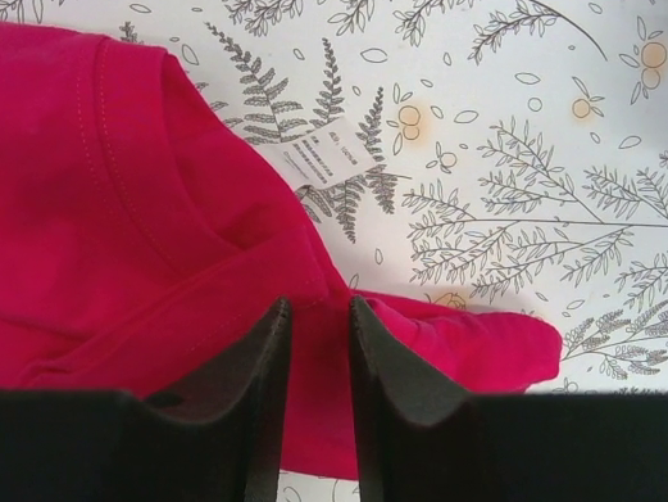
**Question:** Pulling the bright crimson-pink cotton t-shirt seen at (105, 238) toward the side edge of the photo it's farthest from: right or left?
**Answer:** right

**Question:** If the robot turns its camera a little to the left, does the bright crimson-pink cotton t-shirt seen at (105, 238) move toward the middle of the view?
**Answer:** yes

